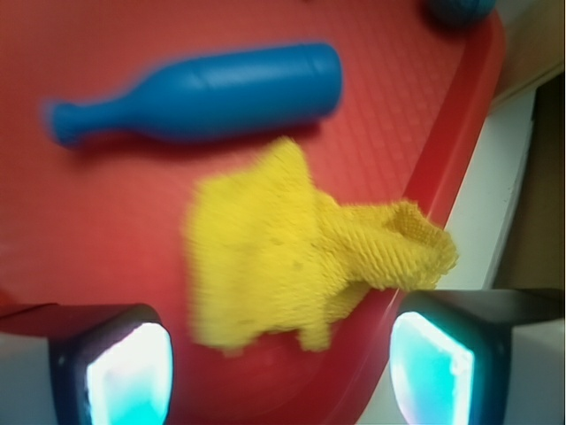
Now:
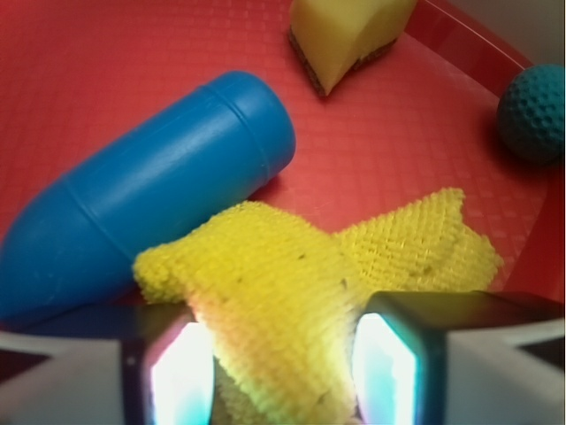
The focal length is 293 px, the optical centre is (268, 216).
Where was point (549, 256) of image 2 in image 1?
[468, 84]
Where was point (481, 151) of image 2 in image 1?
[418, 23]
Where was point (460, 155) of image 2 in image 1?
[404, 28]
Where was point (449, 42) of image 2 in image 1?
out of view
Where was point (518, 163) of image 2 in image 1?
[444, 27]
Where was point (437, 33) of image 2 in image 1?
out of view
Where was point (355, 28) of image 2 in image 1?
out of view
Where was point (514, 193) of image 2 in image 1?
[443, 49]
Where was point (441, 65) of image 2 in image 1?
out of view
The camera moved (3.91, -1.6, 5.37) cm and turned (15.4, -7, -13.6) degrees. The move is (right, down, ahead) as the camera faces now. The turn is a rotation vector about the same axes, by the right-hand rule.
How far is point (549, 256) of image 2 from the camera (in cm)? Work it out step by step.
In image 1: (468, 84)
Lens distortion: too large to triangulate
Depth ~ 9.2 cm
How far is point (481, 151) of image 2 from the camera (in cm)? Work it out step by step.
In image 1: (418, 23)
Lens distortion: too large to triangulate
Depth ~ 12.1 cm
